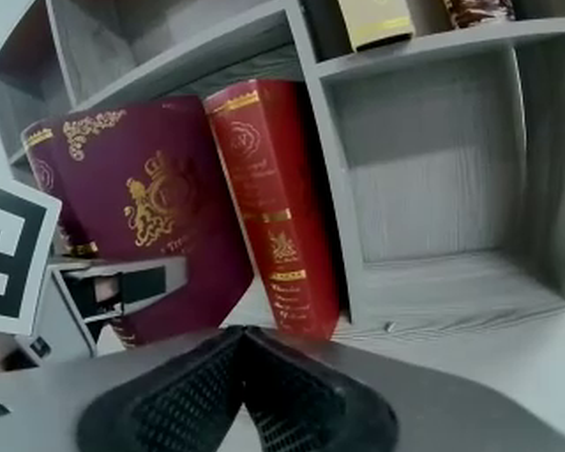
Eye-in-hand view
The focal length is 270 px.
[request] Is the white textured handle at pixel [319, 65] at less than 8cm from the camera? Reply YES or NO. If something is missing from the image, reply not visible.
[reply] not visible
[request] Please report the distance between the lens and the maroon book at pixel [142, 209]. Answer in a sentence. If something is missing from the image, reply not visible.
[reply] From the lens, the maroon book at pixel [142, 209] is about 18.5cm away.
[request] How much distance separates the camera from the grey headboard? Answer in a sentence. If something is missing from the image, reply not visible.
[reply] not visible
[request] Let me know the depth of the red book. Answer in a sentence. If something is missing from the image, reply not visible.
[reply] The red book appears at a camera distance of 21.4cm.
